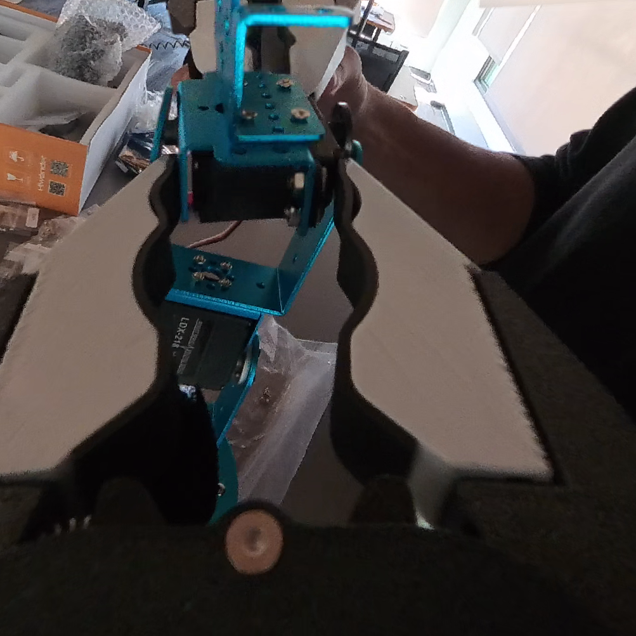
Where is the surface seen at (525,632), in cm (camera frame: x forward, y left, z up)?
(5.5, -1.7, -2.6)

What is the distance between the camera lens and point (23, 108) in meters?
0.511

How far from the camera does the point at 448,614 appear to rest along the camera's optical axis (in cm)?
5.5

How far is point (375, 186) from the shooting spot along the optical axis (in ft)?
0.382

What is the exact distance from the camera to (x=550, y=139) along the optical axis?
316.8 centimetres

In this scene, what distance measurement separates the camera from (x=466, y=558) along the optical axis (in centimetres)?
5.9

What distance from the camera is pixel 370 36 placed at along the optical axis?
12.232 feet

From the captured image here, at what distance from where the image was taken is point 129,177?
1.916 ft

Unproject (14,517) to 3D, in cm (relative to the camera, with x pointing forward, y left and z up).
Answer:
(6.0, 3.4, -2.1)

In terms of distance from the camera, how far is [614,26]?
9.242 feet

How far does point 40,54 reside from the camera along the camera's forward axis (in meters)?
0.578
